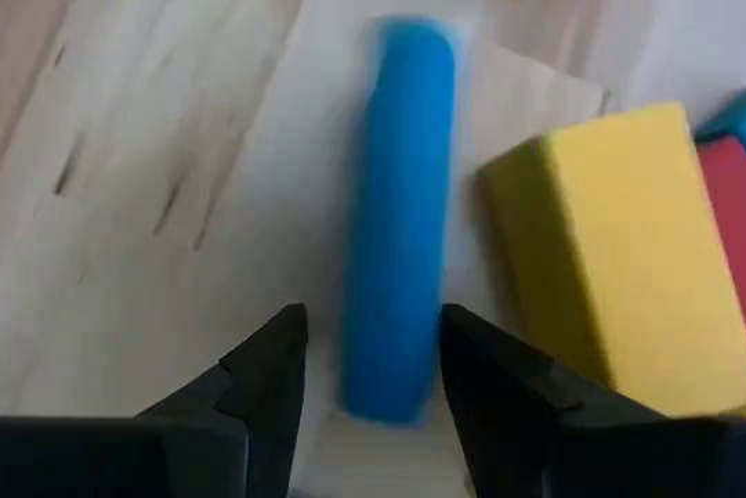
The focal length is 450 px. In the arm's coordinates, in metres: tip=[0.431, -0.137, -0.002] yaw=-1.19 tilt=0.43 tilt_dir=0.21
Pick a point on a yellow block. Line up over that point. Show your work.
Yellow block: pixel (597, 263)
Going straight down, the gripper lands at: (369, 328)
Error right in the picture ≈ 0.038 m
Error up in the picture ≈ 0.015 m
Picture right, in the arm's axes = (cos(yaw), sin(yaw)) = (cos(-1.19), sin(-1.19)) = (0.372, -0.928)
Picture up, in the arm's axes = (-sin(yaw), cos(yaw)) = (0.928, 0.372)
Move = error right × picture right + error up × picture up = 0.038 × (0.372, -0.928) + 0.015 × (0.928, 0.372) = (0.028, -0.030) m
Goal = tip + move = (0.431, -0.137) + (0.028, -0.030) = (0.459, -0.167) m
Length of the move = √(0.028² + (-0.030)²) = 0.041 m
Lined up before moving (within 0.02 m)? 0.041 ≥ 0.02, so no
